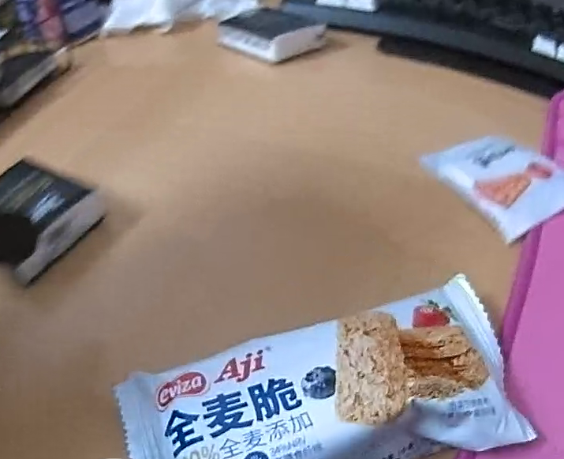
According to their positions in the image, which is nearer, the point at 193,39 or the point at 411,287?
the point at 411,287

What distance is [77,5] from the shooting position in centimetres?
38.3

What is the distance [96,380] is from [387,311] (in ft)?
0.329

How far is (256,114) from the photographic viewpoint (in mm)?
271

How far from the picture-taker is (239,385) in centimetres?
12.4

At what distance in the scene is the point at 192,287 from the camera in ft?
0.594

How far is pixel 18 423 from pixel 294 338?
3.99 inches

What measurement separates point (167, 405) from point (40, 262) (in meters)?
0.105

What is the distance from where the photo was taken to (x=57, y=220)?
0.192 m

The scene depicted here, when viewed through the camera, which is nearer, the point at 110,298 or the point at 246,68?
the point at 110,298

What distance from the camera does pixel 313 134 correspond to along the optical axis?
9.97 inches

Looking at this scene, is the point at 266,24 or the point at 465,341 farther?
the point at 266,24

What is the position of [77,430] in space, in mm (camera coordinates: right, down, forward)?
(-67, 64, 139)

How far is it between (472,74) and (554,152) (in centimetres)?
9.7

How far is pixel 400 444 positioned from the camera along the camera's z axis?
0.122 metres

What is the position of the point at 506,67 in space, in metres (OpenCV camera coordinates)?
(0.161, -0.126, 0.317)

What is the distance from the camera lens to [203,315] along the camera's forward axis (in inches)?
6.76

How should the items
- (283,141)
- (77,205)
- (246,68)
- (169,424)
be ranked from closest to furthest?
(169,424) → (77,205) → (283,141) → (246,68)

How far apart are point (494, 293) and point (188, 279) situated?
4.64 inches

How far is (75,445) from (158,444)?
0.043 m

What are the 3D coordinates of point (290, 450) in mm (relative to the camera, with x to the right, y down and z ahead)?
(3, 54, 112)

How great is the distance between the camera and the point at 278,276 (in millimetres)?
183

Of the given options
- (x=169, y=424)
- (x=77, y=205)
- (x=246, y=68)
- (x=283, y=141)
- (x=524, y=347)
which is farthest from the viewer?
(x=246, y=68)
